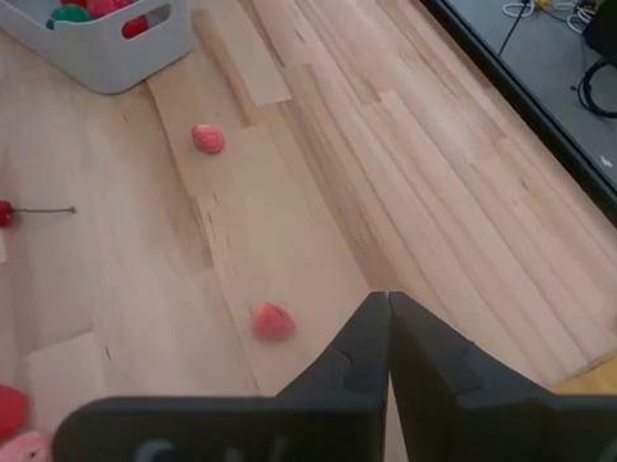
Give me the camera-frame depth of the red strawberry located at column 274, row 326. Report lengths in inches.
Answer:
12.0 in
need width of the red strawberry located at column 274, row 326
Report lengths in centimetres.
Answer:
2.8 cm
